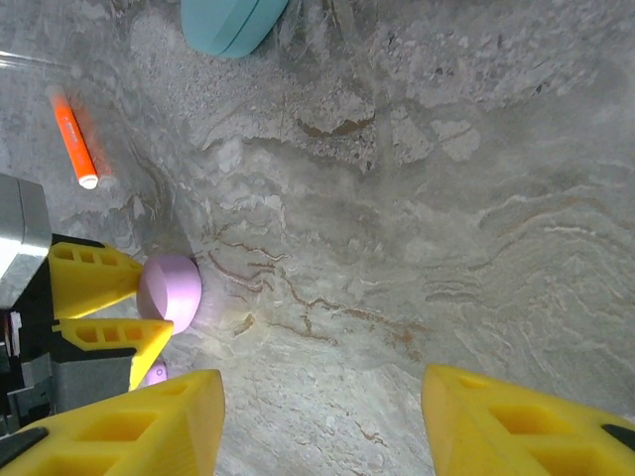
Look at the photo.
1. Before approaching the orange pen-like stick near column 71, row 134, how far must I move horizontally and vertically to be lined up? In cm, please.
23.7cm to the left, 0.5cm up
